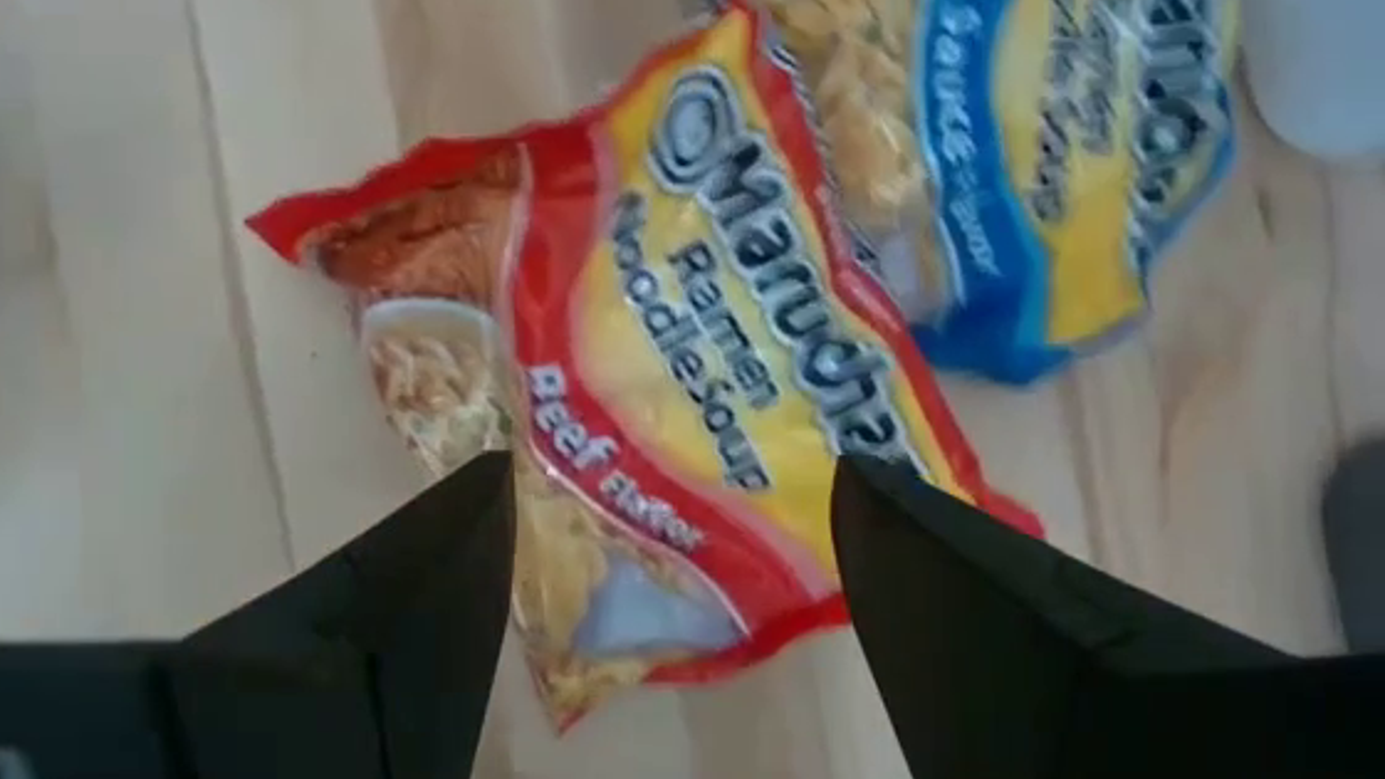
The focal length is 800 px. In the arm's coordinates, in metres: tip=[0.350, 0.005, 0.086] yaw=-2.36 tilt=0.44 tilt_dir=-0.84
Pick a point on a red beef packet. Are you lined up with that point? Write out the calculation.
Red beef packet: pixel (644, 431)
Where the gripper would land: (649, 466)
Error right in the image ≈ -0.001 m
Error up in the image ≈ 0.007 m
Image right, in the arm's axes = (cos(yaw), sin(yaw)) = (cos(-2.36), sin(-2.36)) = (-0.710, -0.704)
Image up, in the arm's axes = (-sin(yaw), cos(yaw)) = (0.704, -0.710)
Move = error right · image right + error up · image up = -0.001 · (-0.710, -0.704) + 0.007 · (0.704, -0.710) = (0.006, -0.004) m
New position = tip + move = (0.350, 0.005) + (0.006, -0.004) = (0.356, 0.001) m
Length of the move = √(0.006² + (-0.004)²) = 0.007 m
Lined up (within 0.02 m)? 0.007 < 0.02, so yes
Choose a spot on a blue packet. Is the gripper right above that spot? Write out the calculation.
Blue packet: pixel (1015, 127)
Where the gripper would land: (649, 466)
Error right in the image ≈ 0.080 m
Error up in the image ≈ 0.072 m
Image right, in the arm's axes = (cos(yaw), sin(yaw)) = (cos(-2.36), sin(-2.36)) = (-0.710, -0.704)
Image up, in the arm's axes = (-sin(yaw), cos(yaw)) = (0.704, -0.710)
Move = error right · image right + error up · image up = 0.080 · (-0.710, -0.704) + 0.072 · (0.704, -0.710) = (-0.006, -0.107) m
New position = tip + move = (0.350, 0.005) + (-0.006, -0.107) = (0.344, -0.102) m
Length of the move = √((-0.006)² + (-0.107)²) = 0.107 m
Lined up (within 0.02 m)? 0.107 ≥ 0.02, so no
